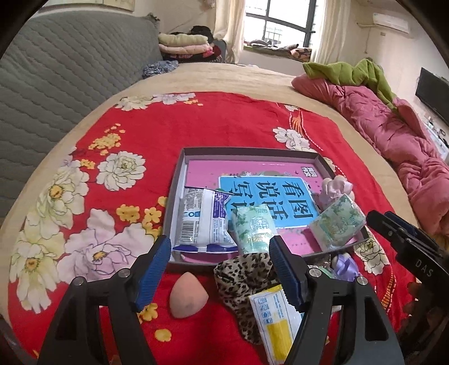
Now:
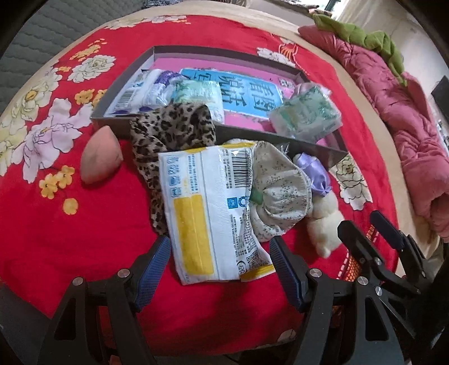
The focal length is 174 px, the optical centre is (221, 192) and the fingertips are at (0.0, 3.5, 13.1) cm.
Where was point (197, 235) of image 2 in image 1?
[284, 341]
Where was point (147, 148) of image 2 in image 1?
[237, 292]
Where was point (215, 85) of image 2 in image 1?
[265, 210]
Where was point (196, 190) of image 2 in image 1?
[282, 317]
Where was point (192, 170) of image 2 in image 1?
[278, 306]
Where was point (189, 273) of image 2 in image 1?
[277, 360]
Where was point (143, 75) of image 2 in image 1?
[194, 200]
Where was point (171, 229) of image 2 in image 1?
[265, 341]
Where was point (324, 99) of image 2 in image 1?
[353, 207]
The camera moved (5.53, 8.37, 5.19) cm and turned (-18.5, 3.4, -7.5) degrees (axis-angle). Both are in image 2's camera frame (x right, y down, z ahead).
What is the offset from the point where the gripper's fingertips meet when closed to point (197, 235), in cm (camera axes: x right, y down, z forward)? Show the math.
Same point in image 1: (284, 341)
Lens distortion: too large to triangulate
Depth ~ 11.5 cm
Right of the camera = (x - centre x) * depth / focal length = (197 - 221) * 11.5 / 174 = -1.6 cm
Down from the camera = (y - centre y) * depth / focal length = (235 - 192) * 11.5 / 174 = 2.8 cm
Offset = (right, down, depth) - fingertips = (-1.6, 2.8, 11.5) - (0.0, 3.5, 13.1) = (-1.6, -0.7, -1.6) cm
Between the fingers? yes
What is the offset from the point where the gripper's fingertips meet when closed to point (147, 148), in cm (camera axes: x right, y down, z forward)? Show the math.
Same point in image 1: (237, 292)
Lens distortion: too large to triangulate
Depth ~ 12.7 cm
Right of the camera ~ -5.9 cm
Down from the camera ~ -3.5 cm
Offset = (right, down, depth) - fingertips = (-5.9, -3.5, 12.7) - (0.0, 3.5, 13.1) = (-5.9, -7.0, -0.4) cm
Between the fingers? no
